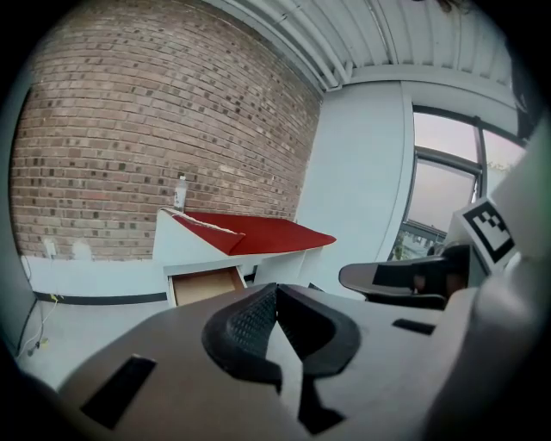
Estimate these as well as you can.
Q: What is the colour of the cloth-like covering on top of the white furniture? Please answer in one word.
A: Red
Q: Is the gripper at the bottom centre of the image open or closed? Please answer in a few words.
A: It appears closed.
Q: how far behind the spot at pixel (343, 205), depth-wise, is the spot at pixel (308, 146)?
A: 22 cm
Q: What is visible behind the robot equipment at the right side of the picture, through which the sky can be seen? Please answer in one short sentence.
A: It is a window with a dark frame.
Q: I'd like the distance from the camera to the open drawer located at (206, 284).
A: 51 cm
